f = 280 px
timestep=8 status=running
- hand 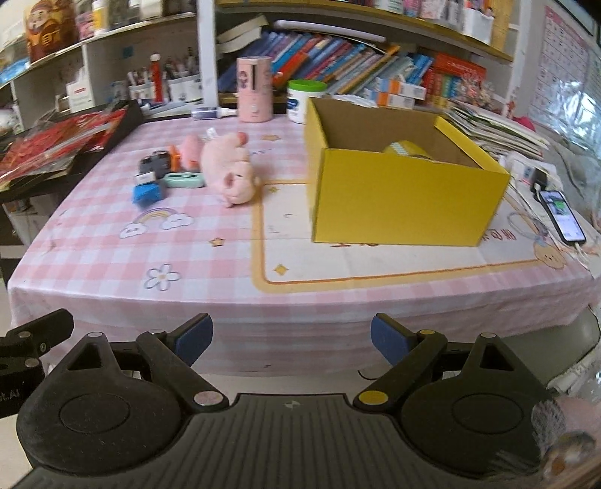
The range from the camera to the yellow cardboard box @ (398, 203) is 0.291 m.
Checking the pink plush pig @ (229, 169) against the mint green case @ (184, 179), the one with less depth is the pink plush pig.
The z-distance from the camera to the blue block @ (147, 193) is 0.368 m.
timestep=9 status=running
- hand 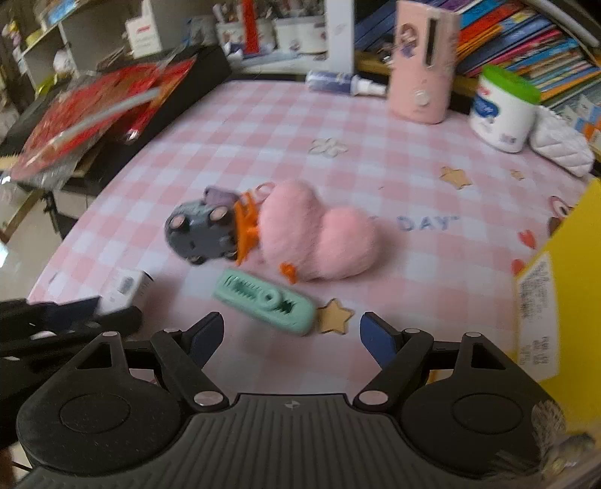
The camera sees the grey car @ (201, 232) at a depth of 0.192 m.
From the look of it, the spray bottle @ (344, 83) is 0.358 m from the camera.
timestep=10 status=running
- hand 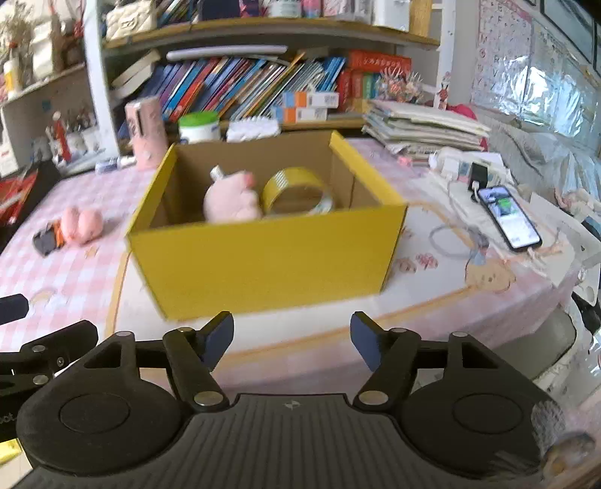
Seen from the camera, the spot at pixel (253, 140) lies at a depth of 0.387 m.
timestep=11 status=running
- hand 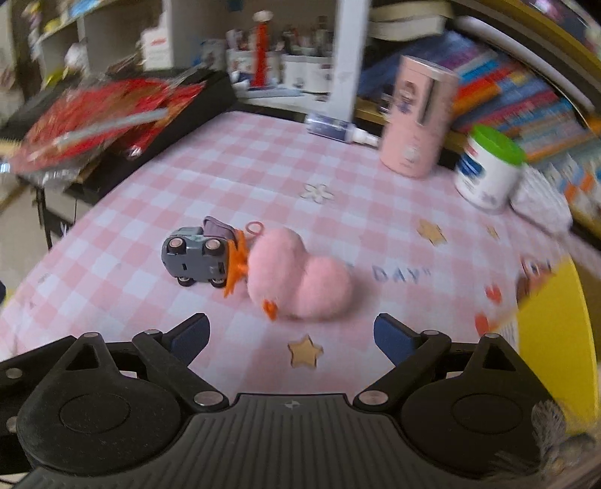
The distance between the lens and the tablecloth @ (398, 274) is 0.257 m.
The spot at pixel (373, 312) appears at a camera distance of 0.228 m.
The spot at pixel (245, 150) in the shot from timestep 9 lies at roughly 0.303 m from the camera.
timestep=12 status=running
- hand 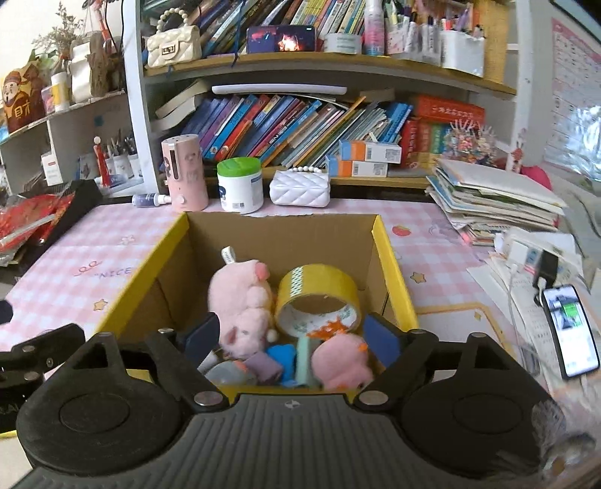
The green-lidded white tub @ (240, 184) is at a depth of 0.547 m.
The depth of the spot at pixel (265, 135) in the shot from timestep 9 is 0.319 m.
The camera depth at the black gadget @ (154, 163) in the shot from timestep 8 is 0.417 m.
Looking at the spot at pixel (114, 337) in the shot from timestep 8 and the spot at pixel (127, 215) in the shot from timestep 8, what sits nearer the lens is the spot at pixel (114, 337) in the shot from timestep 8.
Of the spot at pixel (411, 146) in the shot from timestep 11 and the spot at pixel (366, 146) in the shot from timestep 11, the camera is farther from the spot at pixel (366, 146) in the shot from timestep 11.
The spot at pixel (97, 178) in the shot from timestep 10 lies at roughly 0.582 m from the camera.
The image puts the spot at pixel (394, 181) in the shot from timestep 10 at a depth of 0.538 m.
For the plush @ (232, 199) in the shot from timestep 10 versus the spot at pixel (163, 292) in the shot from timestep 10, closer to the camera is the spot at pixel (163, 292) in the shot from timestep 10.
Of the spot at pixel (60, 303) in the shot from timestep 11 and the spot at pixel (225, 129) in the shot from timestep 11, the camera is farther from the spot at pixel (225, 129) in the shot from timestep 11.
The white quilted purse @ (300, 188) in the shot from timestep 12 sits 0.576 m from the camera.
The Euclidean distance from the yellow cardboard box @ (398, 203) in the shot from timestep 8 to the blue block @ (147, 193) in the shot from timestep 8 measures 0.338 m.
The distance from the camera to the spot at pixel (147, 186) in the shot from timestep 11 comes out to 0.325 m.
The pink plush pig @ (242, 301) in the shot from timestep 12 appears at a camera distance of 0.289 m.
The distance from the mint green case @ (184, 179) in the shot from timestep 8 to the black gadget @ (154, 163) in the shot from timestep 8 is 0.073 m.
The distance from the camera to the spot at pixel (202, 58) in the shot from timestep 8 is 0.581 m.
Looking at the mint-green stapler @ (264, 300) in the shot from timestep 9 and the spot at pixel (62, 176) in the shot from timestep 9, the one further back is the spot at pixel (62, 176) in the shot from timestep 9.
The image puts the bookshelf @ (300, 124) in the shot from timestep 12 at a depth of 0.645 m.
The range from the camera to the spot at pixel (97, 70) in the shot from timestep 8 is 0.624 m.
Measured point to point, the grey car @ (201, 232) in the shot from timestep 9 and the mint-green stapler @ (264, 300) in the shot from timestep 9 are 0.068 m apart.
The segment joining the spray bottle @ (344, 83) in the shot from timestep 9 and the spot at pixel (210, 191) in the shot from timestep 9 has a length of 0.286 m.
